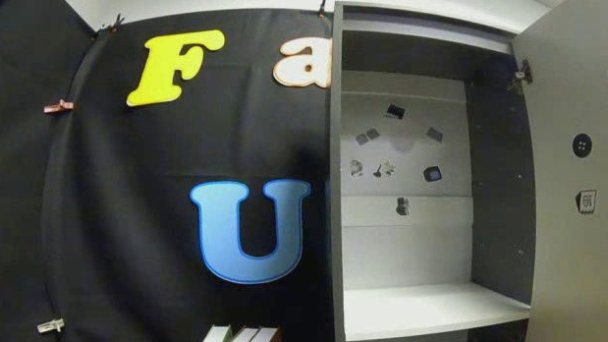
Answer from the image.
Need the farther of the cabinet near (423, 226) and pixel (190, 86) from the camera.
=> It would be pixel (190, 86).
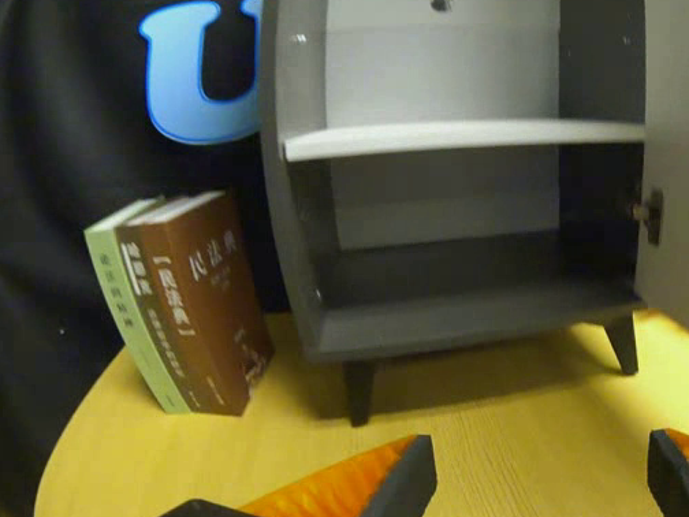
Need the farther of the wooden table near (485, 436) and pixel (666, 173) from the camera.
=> It would be the wooden table near (485, 436).
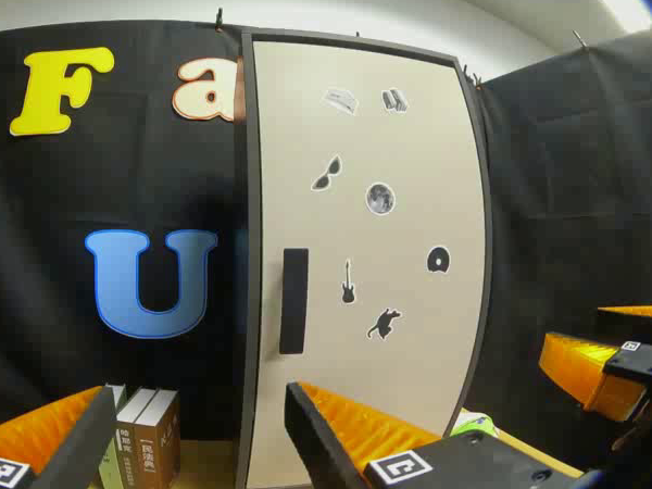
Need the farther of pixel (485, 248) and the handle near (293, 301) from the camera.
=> It would be pixel (485, 248).
